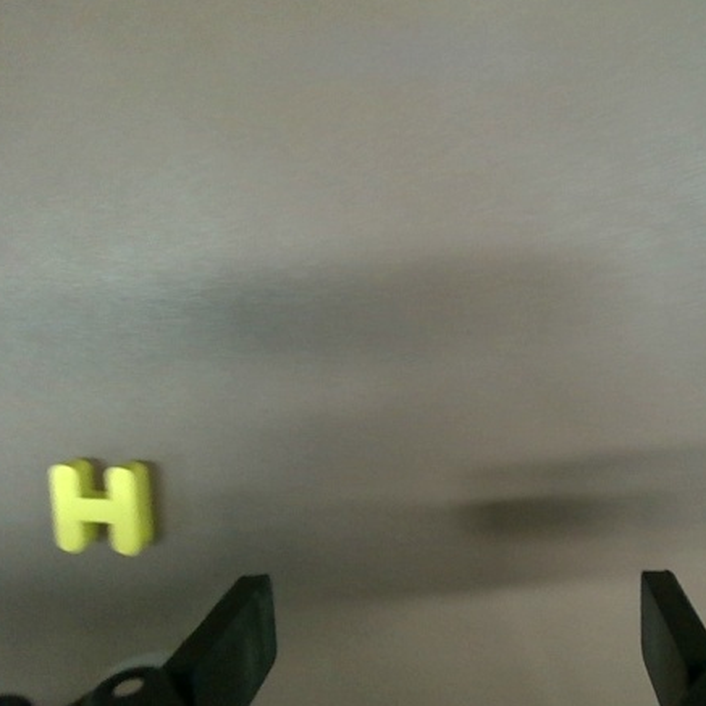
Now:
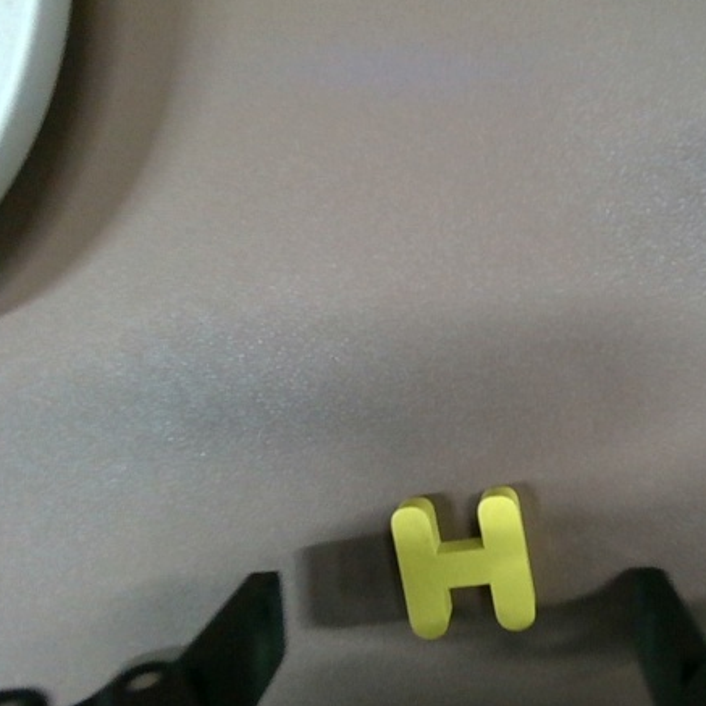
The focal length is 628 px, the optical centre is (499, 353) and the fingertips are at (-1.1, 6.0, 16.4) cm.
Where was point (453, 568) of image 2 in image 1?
[85, 509]
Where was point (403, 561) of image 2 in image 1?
[54, 500]
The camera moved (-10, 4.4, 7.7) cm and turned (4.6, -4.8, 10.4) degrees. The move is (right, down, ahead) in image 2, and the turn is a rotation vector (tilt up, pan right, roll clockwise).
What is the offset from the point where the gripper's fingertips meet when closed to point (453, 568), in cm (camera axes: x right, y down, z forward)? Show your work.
In image 1: (85, 509)
Lens distortion: small
With the camera's turn undone = (85, 509) rotated by (-4.6, 4.8, -10.4) degrees = (184, 621)
Shift in x = 184 − 453 = -269 px
Pixels from centre = 184 − 499 = -315 px
Depth = (focal length × move right − pixels from centre × move ahead) / shift = (628 × (-10) − (-315) × 7.7) / (-269) = (-6280 − (-2425.5)) / (-269) = -3854.5 / (-269) = 14.3 cm
Right of the camera = (x − centre x) × depth / focal length = (453 − 499) × 14.3 / 628 = -1.0 cm
Down from the camera = (y − centre y) × depth / focal length = (568 − 353) × 14.3 / 628 = 4.9 cm
From the fingertips = (right, down, depth) − fingertips = (-1.0, 4.9, 14.3) − (-1.1, 6.0, 16.4) = (0.1, -1.1, -2.1) cm
Is that point where the fingertips would close? maybe
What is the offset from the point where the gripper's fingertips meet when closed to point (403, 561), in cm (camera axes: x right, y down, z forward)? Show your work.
In image 1: (54, 500)
Lens distortion: small
With the camera's turn undone = (54, 500) rotated by (-4.6, 4.8, -10.4) degrees = (155, 617)
Shift in x = 155 − 403 = -248 px
Pixels from centre = 155 − 499 = -344 px
Depth = (focal length × move right − pixels from centre × move ahead) / shift = (628 × (-10) − (-344) × 7.7) / (-248) = (-6280 − (-2648.8)) / (-248) = -3631.2 / (-248) = 14.6 cm
Right of the camera = (x − centre x) × depth / focal length = (403 − 499) × 14.6 / 628 = -2.2 cm
Down from the camera = (y − centre y) × depth / focal length = (561 − 353) × 14.6 / 628 = 4.8 cm
From the fingertips = (right, down, depth) − fingertips = (-2.2, 4.8, 14.6) − (-1.1, 6.0, 16.4) = (-1.1, -1.2, -1.8) cm
Is that point where the fingertips would close? maybe
